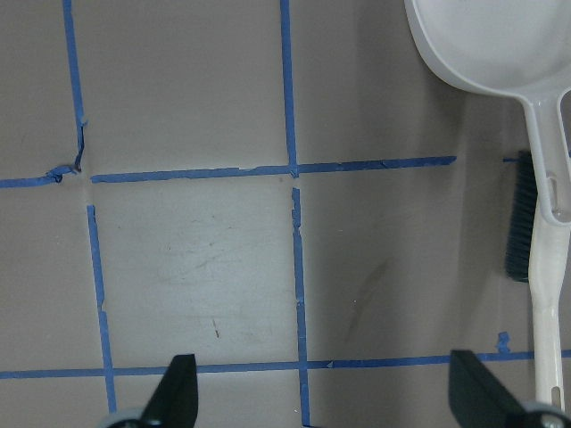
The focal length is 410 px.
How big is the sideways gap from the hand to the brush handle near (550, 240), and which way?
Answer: 25 centimeters right
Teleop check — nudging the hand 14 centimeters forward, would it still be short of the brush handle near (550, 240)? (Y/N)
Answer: Y
